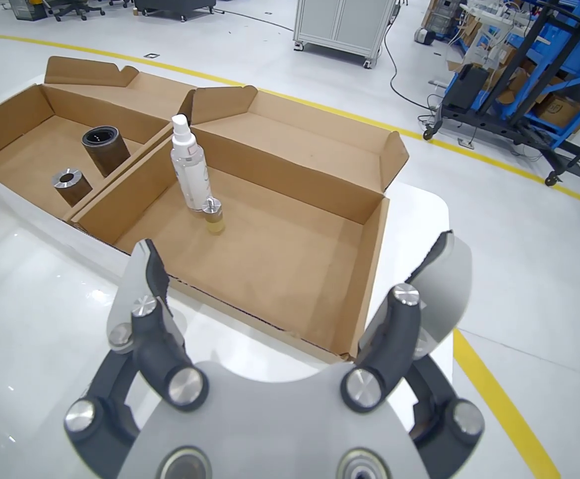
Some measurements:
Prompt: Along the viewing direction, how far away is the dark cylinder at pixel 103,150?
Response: 0.315 meters

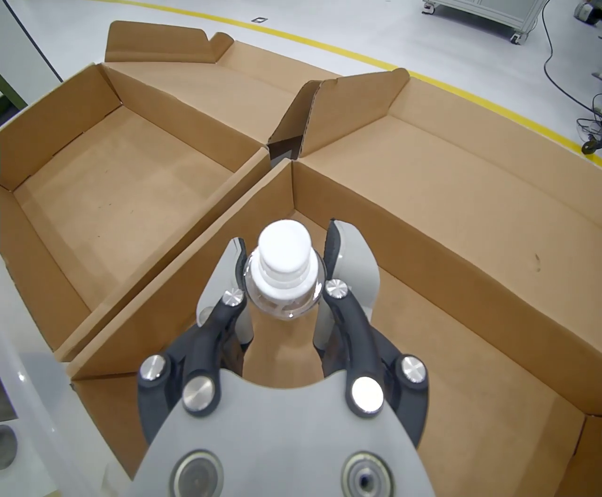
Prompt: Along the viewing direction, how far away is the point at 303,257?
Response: 0.083 meters

